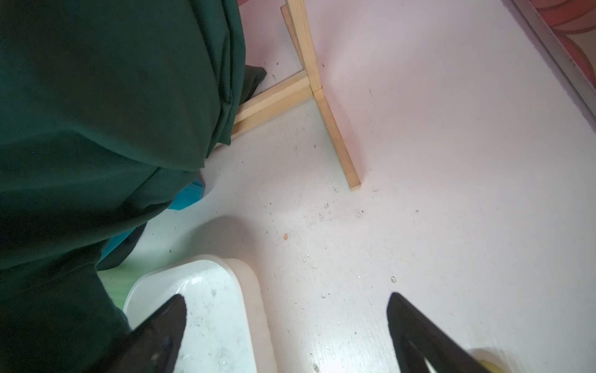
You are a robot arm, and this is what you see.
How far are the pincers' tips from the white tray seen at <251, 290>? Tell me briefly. About 160 millimetres straight-line.
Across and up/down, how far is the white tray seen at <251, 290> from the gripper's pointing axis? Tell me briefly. The gripper should go 43 millimetres left and 117 millimetres down.
